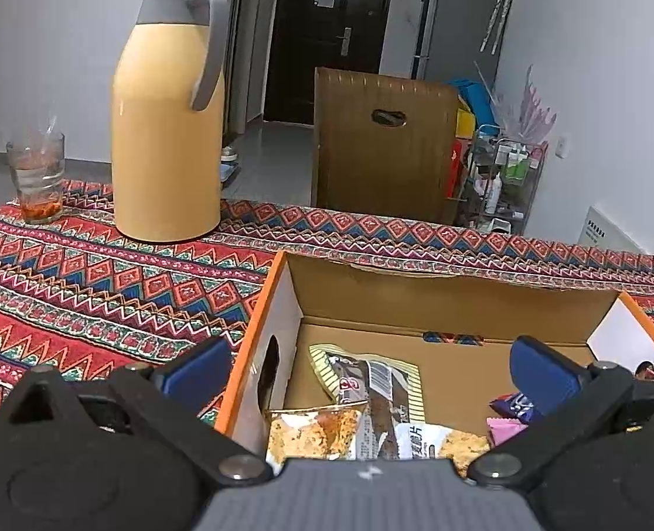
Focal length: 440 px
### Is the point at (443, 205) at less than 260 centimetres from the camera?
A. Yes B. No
A

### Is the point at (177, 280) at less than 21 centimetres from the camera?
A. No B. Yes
A

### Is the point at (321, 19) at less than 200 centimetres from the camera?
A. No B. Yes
A

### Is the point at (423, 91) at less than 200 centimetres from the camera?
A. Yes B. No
A

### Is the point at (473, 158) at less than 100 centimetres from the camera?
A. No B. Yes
A

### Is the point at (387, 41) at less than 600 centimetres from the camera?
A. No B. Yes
B

